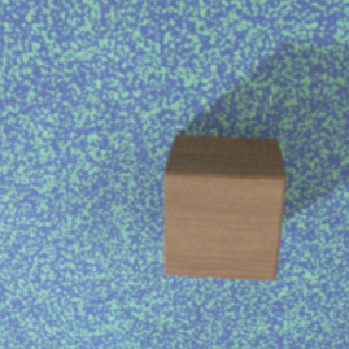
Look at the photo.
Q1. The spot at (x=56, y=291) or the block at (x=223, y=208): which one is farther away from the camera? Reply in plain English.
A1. I think the spot at (x=56, y=291).

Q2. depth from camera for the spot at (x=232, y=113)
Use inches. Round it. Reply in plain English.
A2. It's about 8 inches away.

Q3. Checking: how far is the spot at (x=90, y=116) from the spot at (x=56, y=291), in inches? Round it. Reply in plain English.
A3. I'd say 3 inches.

